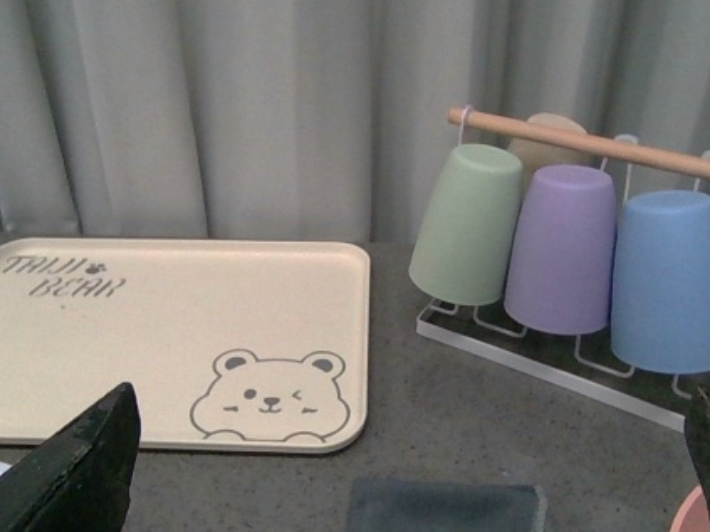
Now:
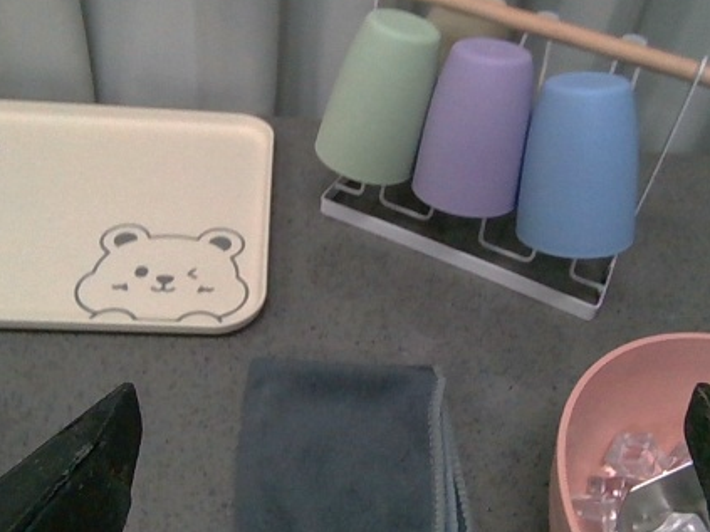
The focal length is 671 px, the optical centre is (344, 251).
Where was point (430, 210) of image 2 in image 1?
[523, 329]
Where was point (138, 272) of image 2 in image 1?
[247, 394]
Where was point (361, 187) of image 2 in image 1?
[455, 307]
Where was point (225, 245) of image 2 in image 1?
[327, 367]
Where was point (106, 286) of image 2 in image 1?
[218, 407]
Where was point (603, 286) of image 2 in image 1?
out of view
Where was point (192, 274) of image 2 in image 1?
[296, 395]
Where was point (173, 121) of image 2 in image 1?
[278, 251]
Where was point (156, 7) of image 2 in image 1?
[263, 151]
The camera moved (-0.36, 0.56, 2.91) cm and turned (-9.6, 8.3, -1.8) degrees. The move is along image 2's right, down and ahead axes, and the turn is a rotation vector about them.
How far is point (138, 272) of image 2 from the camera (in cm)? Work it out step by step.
Same point in image 1: (247, 394)
Lens distortion: small
With the camera's turn undone = (247, 394) rotated by (9.6, -8.3, 1.8) degrees = (145, 277)
Shift in x = 145 − 138 = 7 px, too small to triangulate
Depth by eye ≈ 47.3 cm
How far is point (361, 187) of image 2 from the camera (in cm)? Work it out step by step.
Same point in image 1: (455, 307)
Lens distortion: small
With the camera's turn undone = (455, 307) rotated by (9.6, -8.3, 1.8) degrees = (357, 196)
Shift in y = 196 − 187 = 9 px, too small to triangulate
Depth by eye ≈ 57.0 cm
